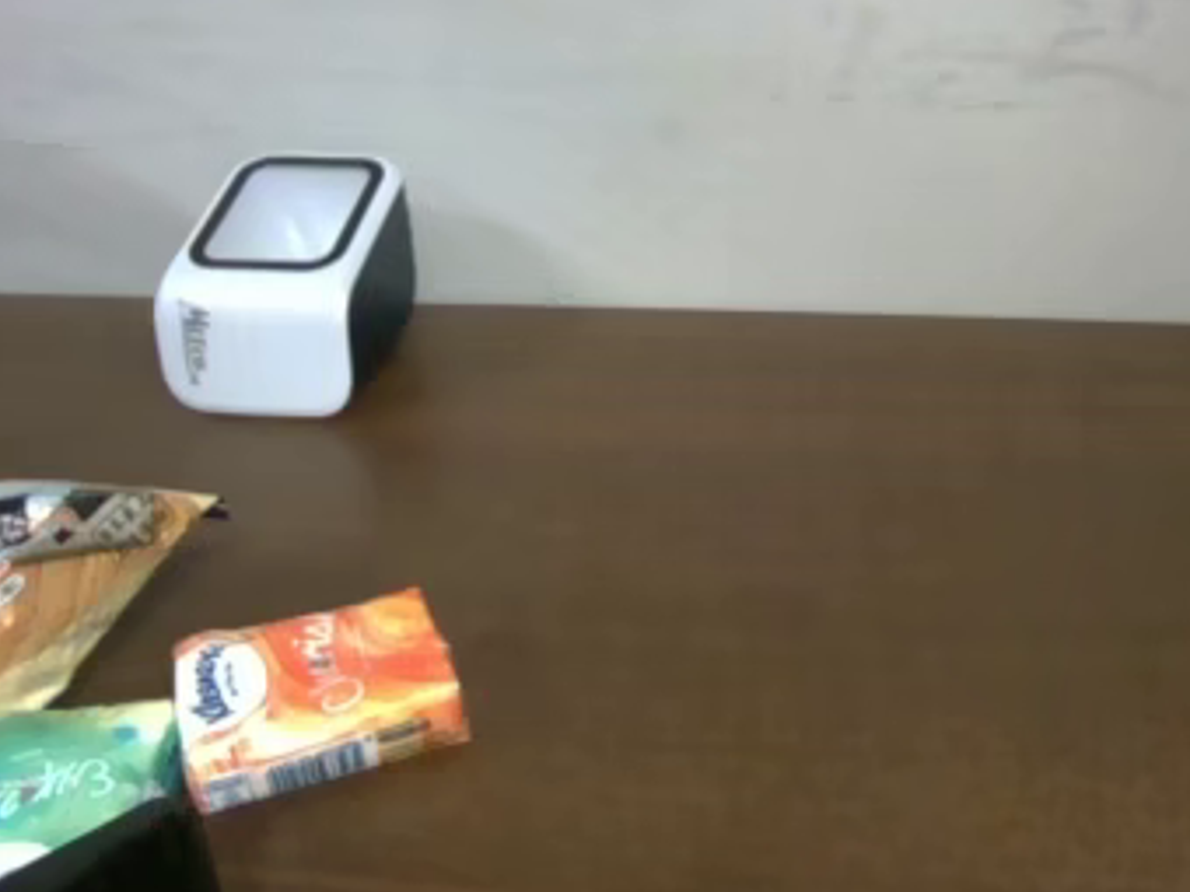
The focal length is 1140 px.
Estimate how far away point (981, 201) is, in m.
0.60
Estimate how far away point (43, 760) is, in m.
0.29
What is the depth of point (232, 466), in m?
0.48
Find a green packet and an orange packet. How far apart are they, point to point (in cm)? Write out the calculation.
Green packet: at (57, 767), depth ~ 29.1 cm
Orange packet: at (316, 701), depth ~ 32.0 cm
Gap in the image plane ~ 5.7 cm
Depth gap = 32.0 - 29.1 = 2.9 cm
Straight-line distance = sqrt(gap in the image plane**2 + depth gap**2) = sqrt(5.7**2 + 2.9**2) = 6.4 cm
